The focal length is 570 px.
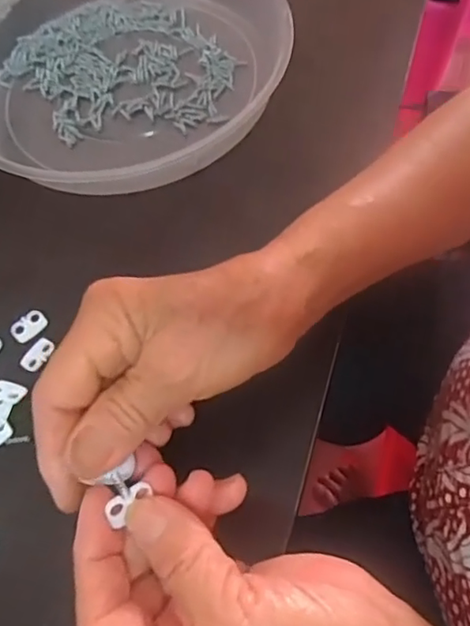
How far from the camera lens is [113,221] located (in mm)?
358

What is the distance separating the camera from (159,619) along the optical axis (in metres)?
0.220

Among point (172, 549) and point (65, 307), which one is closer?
point (172, 549)

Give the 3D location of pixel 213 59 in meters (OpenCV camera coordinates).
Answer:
(-0.016, -0.188, 0.408)

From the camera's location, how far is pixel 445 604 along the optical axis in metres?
0.359

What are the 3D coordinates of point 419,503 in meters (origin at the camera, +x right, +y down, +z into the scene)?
(0.131, 0.134, 0.407)

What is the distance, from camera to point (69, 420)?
22.9 cm

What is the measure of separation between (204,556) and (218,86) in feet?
1.020

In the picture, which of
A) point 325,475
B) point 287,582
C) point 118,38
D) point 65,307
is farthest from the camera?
point 325,475

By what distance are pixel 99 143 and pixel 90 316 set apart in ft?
0.685

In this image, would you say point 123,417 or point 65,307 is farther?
point 65,307

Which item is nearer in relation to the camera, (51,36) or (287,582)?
(287,582)

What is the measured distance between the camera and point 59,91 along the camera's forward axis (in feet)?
1.361

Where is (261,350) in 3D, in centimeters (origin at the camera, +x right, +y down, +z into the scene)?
(1.0, 1.4, 22.4)

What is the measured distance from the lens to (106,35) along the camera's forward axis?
43.8cm

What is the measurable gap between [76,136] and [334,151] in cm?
18.0

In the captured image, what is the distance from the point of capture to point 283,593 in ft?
0.657

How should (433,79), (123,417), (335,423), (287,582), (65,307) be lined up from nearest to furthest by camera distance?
1. (287,582)
2. (123,417)
3. (65,307)
4. (335,423)
5. (433,79)

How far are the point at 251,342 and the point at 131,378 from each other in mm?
49

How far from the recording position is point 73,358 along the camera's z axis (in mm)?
225

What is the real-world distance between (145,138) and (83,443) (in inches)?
9.20

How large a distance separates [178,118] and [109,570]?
0.284m

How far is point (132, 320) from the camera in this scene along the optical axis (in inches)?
8.74
